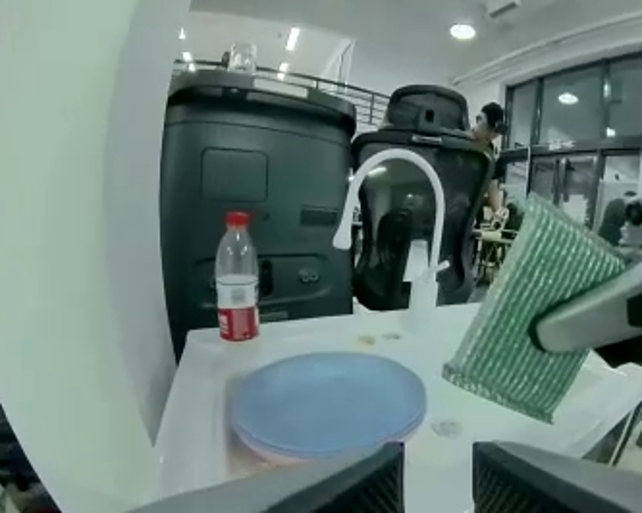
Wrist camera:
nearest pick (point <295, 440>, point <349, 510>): point <349, 510>
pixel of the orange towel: Not in frame.
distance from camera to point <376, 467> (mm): 80
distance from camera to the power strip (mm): Power strip not visible.
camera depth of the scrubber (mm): 131
